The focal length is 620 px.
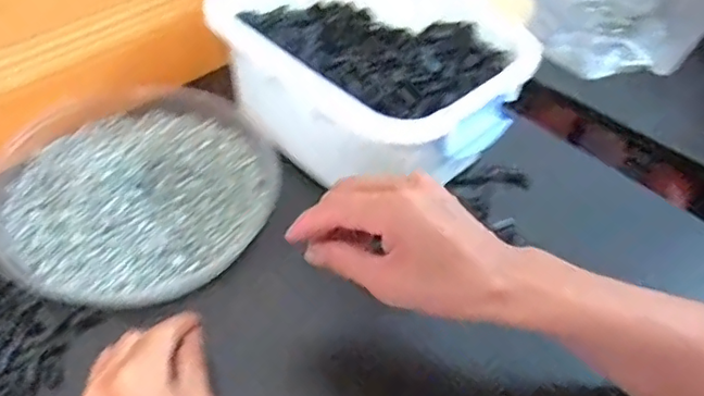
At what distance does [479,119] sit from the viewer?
50.2 centimetres

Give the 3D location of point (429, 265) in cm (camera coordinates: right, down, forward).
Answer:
(4.4, 3.9, 35.9)

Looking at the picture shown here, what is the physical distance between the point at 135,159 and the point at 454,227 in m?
0.291

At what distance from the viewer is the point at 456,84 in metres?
0.534

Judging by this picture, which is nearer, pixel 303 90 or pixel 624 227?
pixel 303 90

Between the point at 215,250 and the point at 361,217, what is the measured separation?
17.1 cm

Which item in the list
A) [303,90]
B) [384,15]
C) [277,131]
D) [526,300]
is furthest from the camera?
[384,15]

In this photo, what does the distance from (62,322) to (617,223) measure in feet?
1.590

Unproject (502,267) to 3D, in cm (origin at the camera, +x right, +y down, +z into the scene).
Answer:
(8.8, 4.1, 37.3)

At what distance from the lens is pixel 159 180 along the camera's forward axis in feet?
1.697

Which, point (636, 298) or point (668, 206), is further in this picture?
point (668, 206)

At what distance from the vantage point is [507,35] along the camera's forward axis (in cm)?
54.5

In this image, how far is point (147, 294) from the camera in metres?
0.451

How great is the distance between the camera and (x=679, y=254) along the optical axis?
58.2 cm

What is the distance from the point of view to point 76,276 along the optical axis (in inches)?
17.54

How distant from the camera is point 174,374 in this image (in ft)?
1.191

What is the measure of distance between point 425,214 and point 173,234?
0.229 meters

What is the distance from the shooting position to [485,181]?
590 millimetres

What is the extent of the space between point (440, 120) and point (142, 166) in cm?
25.0

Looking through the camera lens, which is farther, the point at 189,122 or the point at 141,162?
the point at 189,122

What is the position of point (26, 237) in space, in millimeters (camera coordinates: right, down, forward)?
(-250, 30, 464)

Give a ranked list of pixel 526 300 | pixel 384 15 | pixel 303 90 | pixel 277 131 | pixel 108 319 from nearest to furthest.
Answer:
1. pixel 526 300
2. pixel 108 319
3. pixel 303 90
4. pixel 277 131
5. pixel 384 15

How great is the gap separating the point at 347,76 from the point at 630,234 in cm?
29.9
